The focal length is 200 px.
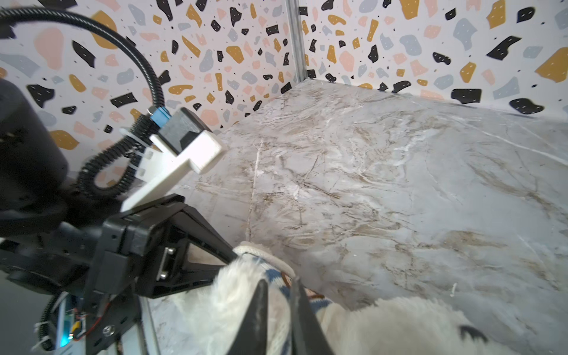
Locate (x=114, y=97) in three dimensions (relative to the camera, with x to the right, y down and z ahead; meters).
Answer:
(-0.413, -0.181, 0.500)

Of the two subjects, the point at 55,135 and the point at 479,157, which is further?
the point at 55,135

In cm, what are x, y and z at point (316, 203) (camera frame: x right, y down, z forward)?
(6.6, 4.8, 36.2)

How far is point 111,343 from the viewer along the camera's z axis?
0.276m

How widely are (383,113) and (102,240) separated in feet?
1.852

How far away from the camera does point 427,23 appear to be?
46.2cm

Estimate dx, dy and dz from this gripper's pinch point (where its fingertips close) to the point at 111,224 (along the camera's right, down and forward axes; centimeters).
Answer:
(-10.9, -2.0, 3.6)

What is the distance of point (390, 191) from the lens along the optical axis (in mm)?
343

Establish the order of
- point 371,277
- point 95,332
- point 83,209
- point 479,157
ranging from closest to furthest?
point 83,209 → point 371,277 → point 95,332 → point 479,157

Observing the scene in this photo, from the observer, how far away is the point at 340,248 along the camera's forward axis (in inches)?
11.67

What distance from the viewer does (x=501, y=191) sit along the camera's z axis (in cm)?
30.0

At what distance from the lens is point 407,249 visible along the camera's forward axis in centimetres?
27.5

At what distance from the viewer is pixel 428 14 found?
1.490 ft

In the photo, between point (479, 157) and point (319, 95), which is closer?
point (479, 157)

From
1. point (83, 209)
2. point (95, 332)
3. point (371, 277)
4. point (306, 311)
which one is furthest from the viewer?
point (95, 332)

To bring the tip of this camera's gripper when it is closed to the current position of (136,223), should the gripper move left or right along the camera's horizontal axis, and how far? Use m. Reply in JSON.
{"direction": "left", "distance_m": 0.096}

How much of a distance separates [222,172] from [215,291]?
13.43 inches

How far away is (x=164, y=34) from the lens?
0.516 meters

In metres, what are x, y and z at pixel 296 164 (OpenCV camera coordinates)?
(0.038, -0.023, 0.449)

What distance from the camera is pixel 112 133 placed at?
52.3 centimetres

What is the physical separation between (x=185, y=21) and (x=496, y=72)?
73.8cm

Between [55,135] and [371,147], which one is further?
[55,135]

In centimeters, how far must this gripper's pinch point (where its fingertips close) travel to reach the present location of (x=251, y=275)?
7.9

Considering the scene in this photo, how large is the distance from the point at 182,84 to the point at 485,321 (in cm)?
73.5

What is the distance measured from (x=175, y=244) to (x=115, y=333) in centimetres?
23.9

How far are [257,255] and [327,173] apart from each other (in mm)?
262

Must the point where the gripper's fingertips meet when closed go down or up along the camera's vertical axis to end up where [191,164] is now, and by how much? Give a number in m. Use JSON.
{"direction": "up", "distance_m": 0.058}
